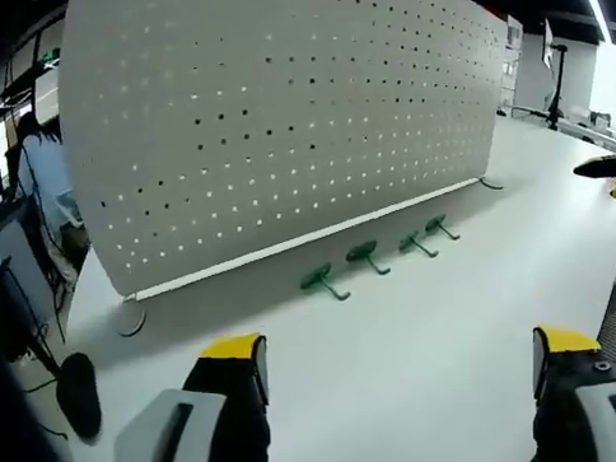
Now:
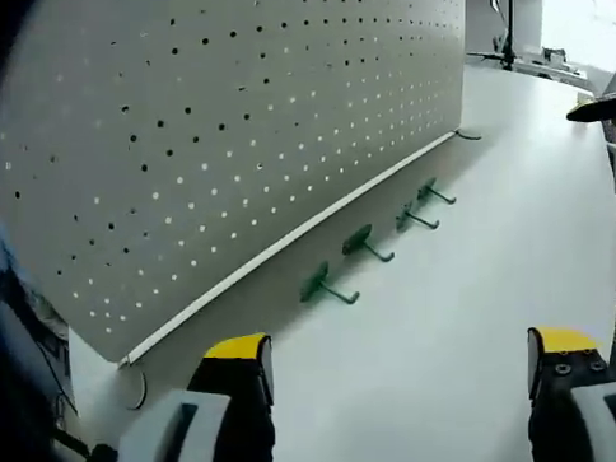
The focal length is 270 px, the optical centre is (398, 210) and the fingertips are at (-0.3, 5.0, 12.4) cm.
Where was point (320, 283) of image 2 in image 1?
[320, 278]
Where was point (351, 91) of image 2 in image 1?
[383, 124]
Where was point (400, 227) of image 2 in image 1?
[402, 249]
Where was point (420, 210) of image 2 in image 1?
[425, 239]
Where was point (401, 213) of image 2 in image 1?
[406, 238]
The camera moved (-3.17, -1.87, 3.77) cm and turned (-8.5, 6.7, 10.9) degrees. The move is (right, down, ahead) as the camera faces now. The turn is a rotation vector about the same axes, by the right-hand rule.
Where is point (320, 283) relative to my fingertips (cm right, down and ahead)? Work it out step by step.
Same point in image 1: (320, 278)
Lens distortion: small
Without the rotation = (320, 278) rotated by (8.5, -6.7, -10.9) degrees = (298, 255)
Parallax in y = 255 - 283 = -28 px
Pixels from centre = 255 - 210 = 45 px
Depth = (focal length * move down - pixels from centre * move ahead) / parallax = (270 * (-1.87) - 45 * 3.77) / (-28) = (-504.9 - 169.65) / (-28) = -674.55 / (-28) = 24.1 cm
Right of the camera ~ -7.3 cm
Down from the camera ~ 6.9 cm
Offset = (right, down, depth) - fingertips = (-7.3, 6.9, 24.1) - (-0.3, 5.0, 12.4) = (-7.0, 1.9, 11.7) cm
Is that point where the fingertips would close? no
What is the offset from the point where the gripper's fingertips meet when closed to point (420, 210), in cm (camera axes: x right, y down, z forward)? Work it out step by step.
Same point in image 1: (425, 239)
Lens distortion: small
Without the rotation = (425, 239) rotated by (8.5, -6.7, -10.9) degrees = (395, 196)
Parallax in x = 395 - 420 = -25 px
Pixels from centre = 395 - 398 = -3 px
Depth = (focal length * move right - pixels from centre * move ahead) / parallax = (270 * (-3.17) - (-3) * 3.77) / (-25) = (-855.9 - (-11.31)) / (-25) = -844.59 / (-25) = 33.8 cm
Right of the camera = (x - centre x) * depth / focal length = (420 - 398) * 33.8 / 270 = 2.8 cm
Down from the camera = (y - centre y) * depth / focal length = (210 - 210) * 33.8 / 270 = 0.0 cm
Offset = (right, down, depth) - fingertips = (2.8, 0.0, 33.8) - (-0.3, 5.0, 12.4) = (3.1, -5.0, 21.4) cm
Is that point where the fingertips would close? no
